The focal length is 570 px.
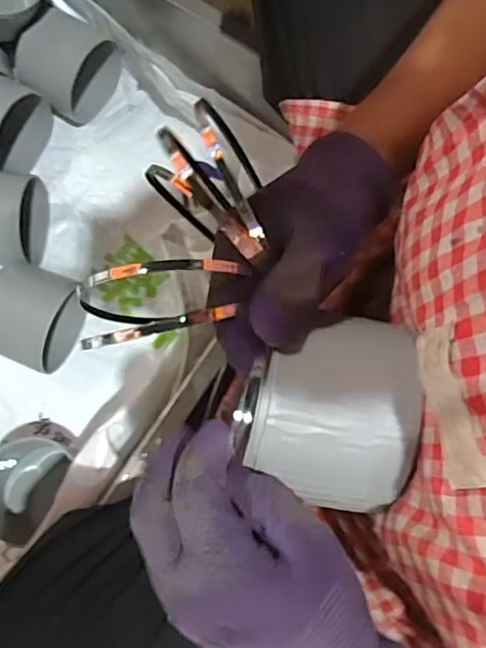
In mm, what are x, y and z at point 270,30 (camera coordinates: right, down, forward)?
(21, -229, 450)

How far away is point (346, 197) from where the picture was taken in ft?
0.94

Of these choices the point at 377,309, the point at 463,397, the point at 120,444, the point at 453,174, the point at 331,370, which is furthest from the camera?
the point at 120,444

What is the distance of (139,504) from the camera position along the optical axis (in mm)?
245

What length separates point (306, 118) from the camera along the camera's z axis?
446 millimetres

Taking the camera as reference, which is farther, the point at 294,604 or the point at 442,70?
the point at 442,70

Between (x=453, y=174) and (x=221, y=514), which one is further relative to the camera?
(x=453, y=174)

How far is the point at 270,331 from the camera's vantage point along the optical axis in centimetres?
26.4

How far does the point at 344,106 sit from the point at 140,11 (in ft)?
1.13

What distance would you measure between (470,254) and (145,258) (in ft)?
1.74

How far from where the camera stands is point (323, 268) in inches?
10.70

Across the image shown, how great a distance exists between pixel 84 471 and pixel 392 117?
1.343 ft

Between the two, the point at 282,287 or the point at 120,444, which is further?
the point at 120,444

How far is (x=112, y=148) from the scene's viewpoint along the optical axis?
72.3cm

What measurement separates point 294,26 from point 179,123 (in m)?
0.31

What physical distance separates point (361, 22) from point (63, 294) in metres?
0.38

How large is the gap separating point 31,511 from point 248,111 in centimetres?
52.6

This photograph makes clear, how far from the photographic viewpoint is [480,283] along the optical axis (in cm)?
21.6

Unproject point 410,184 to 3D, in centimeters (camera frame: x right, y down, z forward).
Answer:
(8.2, -6.9, 28.7)

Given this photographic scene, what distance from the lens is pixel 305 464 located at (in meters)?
0.28

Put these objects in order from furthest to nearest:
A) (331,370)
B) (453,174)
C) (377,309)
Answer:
(377,309) → (331,370) → (453,174)

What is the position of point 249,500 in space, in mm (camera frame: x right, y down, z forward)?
(3, 78, 253)

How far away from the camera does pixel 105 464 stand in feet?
1.79
